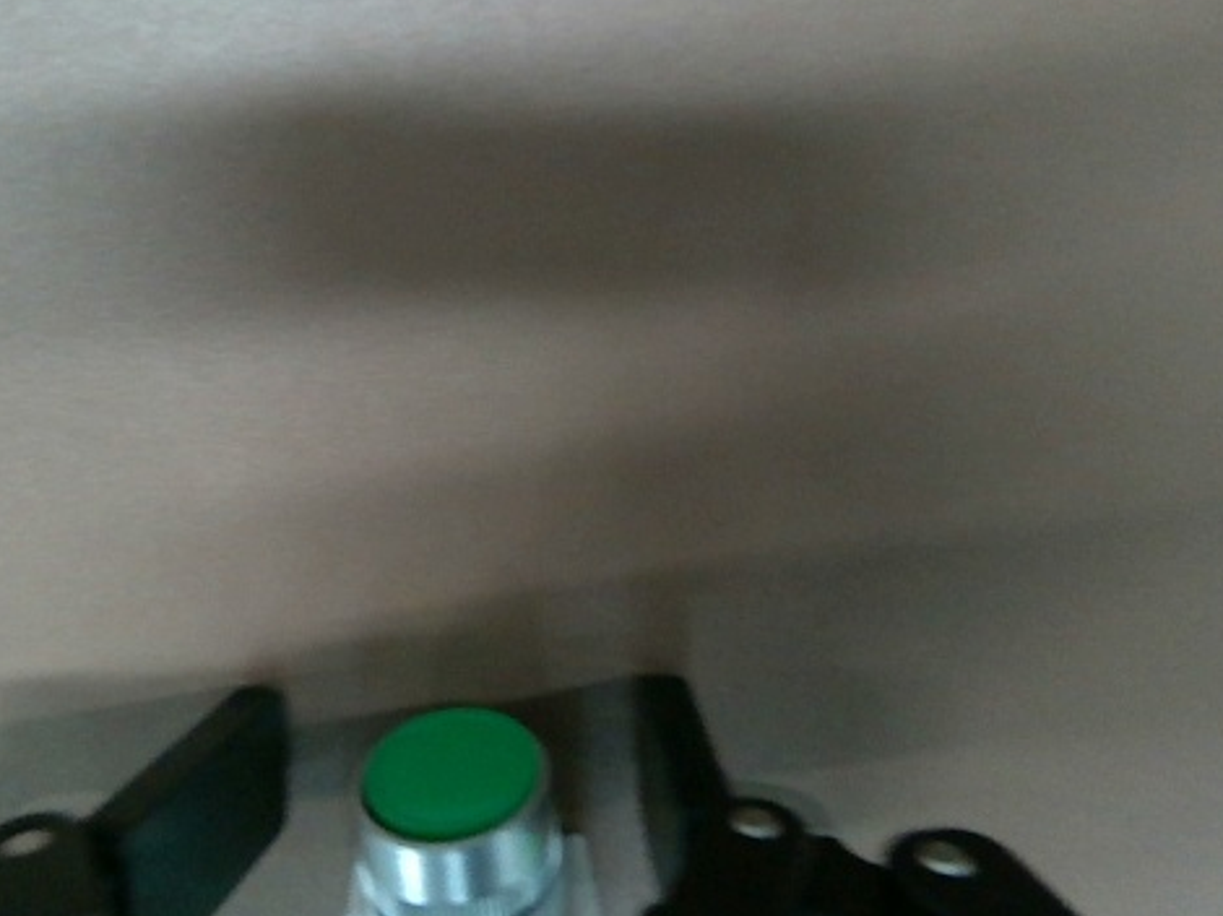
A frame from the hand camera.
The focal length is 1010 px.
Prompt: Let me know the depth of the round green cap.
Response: That's 14 cm.

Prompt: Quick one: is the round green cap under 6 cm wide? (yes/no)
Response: yes

